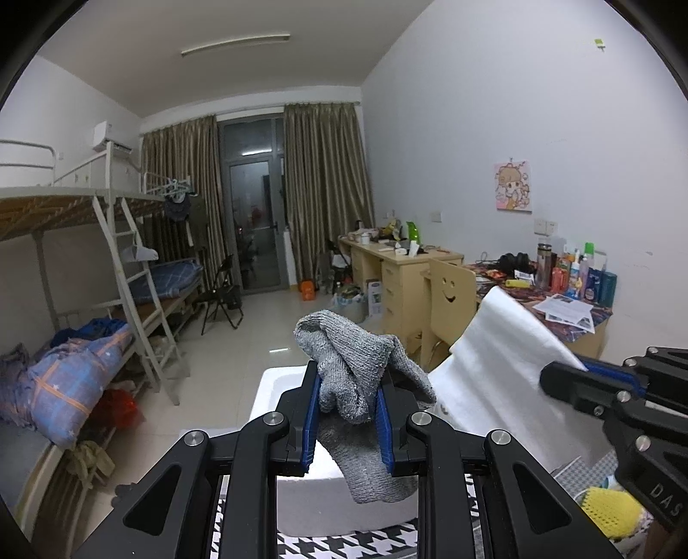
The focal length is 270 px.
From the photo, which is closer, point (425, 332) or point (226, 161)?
point (425, 332)

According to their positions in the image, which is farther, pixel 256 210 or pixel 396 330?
pixel 256 210

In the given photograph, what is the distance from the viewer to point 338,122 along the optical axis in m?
3.149

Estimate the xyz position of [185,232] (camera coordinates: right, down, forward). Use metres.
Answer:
(-2.139, -0.894, 2.998)

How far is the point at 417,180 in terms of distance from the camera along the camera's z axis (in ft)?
7.583

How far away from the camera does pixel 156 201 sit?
6.390ft

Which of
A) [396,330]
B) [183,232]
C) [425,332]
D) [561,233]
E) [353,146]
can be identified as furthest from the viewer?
[353,146]

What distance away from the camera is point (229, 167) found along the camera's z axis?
3.156m

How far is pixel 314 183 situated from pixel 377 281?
1.760 m

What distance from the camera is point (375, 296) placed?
8.481ft

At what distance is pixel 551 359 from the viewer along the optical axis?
98 mm

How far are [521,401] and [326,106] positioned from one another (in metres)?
4.057

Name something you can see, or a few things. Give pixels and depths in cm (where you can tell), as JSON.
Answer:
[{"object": "white foam box", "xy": [267, 400], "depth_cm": 26.9}, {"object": "yellow mesh scrubber", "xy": [611, 512]}, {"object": "grey knit glove", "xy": [359, 387], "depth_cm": 9.7}]

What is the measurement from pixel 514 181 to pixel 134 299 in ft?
11.165

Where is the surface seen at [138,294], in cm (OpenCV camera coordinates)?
(-221.8, -5.4, 219.9)

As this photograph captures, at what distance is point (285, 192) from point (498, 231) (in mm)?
2819

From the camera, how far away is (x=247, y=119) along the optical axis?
2930 mm

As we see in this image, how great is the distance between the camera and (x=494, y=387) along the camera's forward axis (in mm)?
133
